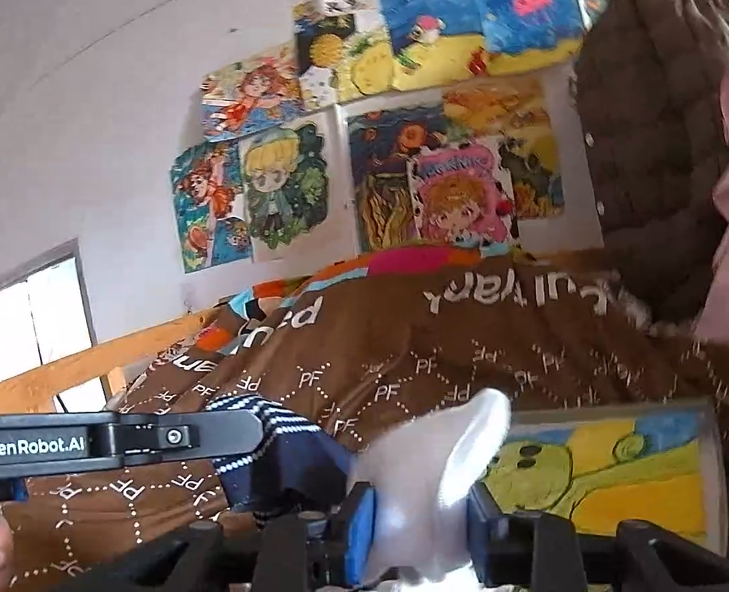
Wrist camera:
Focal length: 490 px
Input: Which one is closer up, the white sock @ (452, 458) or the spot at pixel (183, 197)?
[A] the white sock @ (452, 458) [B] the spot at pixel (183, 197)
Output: [A] the white sock @ (452, 458)
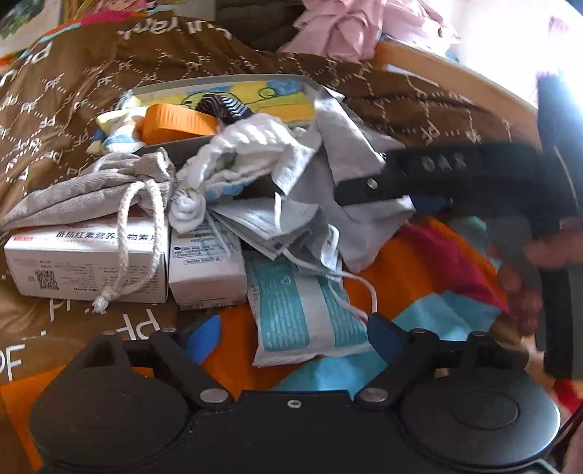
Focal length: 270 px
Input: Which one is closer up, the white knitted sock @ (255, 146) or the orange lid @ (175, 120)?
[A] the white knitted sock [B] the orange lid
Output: [A] the white knitted sock
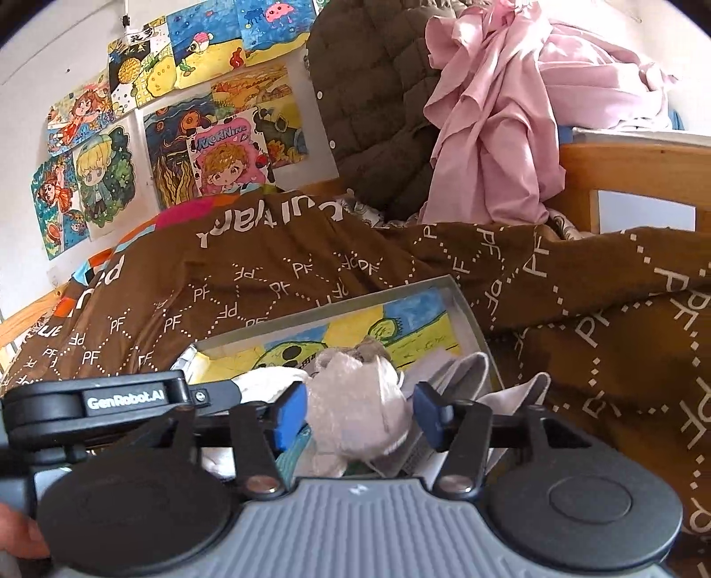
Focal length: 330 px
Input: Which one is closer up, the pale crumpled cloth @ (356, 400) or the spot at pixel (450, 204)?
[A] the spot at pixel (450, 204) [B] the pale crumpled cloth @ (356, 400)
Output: [B] the pale crumpled cloth @ (356, 400)
